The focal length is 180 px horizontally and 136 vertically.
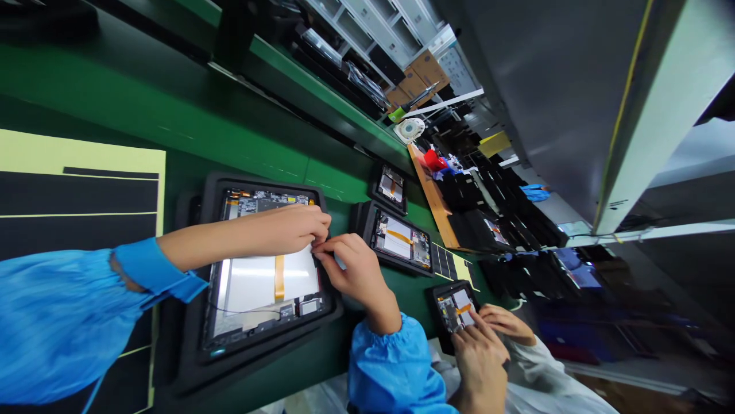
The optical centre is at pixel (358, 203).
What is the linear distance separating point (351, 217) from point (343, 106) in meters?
0.64

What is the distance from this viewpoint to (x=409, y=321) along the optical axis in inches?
10.02

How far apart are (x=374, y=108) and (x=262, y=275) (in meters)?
0.99

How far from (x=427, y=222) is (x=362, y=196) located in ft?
1.14

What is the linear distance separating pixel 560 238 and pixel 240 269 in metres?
0.99

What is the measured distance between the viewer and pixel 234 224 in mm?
163

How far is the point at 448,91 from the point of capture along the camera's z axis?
352.6cm

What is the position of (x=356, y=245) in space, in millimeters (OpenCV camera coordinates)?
(-3, 76, 244)

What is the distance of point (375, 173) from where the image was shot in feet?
1.87

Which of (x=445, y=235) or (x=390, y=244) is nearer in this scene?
(x=390, y=244)

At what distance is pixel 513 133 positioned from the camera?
90.1 centimetres

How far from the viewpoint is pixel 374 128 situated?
2.796 feet

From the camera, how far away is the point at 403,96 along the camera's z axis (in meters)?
2.60

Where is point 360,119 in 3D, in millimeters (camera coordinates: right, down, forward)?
(7, -484, 777)

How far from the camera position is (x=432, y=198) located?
0.74m

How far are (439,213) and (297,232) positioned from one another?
64.1cm

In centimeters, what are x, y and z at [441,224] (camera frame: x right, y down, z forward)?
(31.5, 10.6, 68.4)

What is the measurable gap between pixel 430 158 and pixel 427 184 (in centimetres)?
30.5

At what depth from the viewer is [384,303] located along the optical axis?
0.23m
